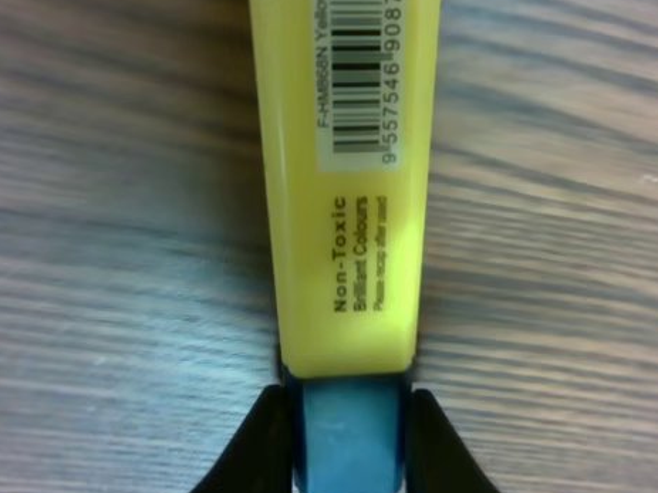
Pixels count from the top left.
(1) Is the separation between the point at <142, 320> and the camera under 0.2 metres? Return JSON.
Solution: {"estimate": true}
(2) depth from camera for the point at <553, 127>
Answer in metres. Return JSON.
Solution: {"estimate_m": 0.080}
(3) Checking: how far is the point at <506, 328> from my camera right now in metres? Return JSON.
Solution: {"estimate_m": 0.099}
